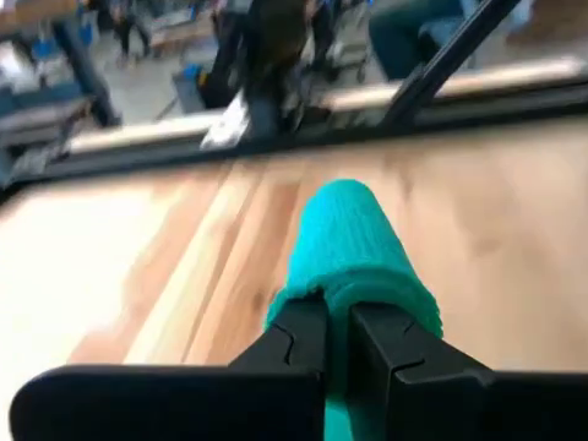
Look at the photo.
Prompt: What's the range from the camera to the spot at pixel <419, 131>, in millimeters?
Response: 416

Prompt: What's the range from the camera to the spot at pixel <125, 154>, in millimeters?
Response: 521

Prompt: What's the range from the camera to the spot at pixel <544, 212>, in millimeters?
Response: 285

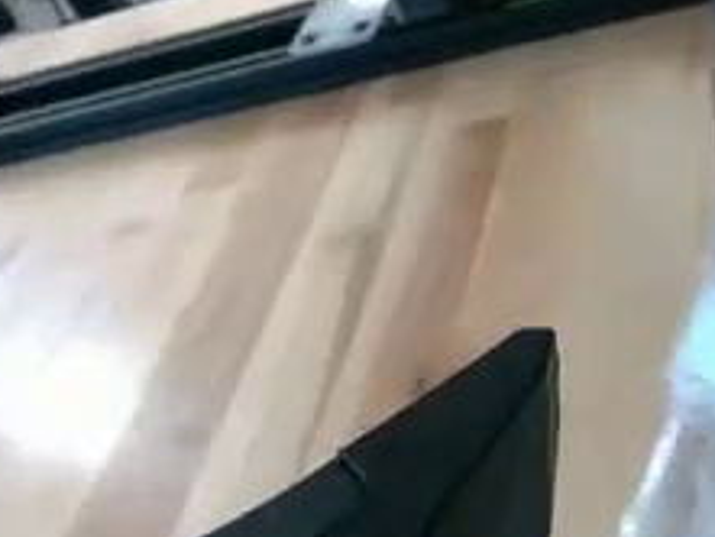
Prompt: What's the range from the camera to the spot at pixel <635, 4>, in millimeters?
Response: 503

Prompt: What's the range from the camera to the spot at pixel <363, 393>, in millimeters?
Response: 391

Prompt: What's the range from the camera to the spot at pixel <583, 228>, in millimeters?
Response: 403

